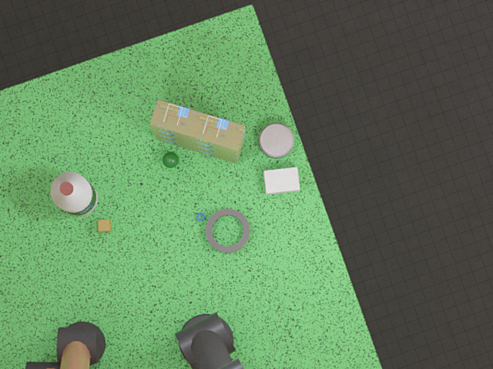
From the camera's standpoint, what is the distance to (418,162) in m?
4.702

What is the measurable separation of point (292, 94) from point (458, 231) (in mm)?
642

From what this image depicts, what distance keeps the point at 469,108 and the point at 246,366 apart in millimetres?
1331

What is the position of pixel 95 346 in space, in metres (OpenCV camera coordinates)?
(-0.346, 0.373, 3.614)

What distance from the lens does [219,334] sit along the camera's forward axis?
3.589m

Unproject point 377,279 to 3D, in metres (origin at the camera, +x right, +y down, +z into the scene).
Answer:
(0.390, 0.283, 4.672)

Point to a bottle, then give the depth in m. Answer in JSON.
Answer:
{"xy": [74, 194], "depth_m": 3.528}

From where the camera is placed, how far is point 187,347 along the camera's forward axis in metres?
3.586

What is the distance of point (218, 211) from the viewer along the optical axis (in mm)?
3785

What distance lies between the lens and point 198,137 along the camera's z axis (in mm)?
3501

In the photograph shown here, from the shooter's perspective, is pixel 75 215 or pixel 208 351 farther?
pixel 75 215

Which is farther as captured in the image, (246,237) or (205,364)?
(246,237)

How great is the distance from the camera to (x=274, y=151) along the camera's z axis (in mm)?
3788

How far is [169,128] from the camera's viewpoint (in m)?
3.502

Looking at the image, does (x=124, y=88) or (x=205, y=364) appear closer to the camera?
(x=205, y=364)

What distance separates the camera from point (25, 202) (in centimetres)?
380.7

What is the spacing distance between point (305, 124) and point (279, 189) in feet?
3.186

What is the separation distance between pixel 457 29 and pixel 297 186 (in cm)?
119.7

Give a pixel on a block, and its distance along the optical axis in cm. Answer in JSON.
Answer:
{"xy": [281, 181], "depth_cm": 376.3}
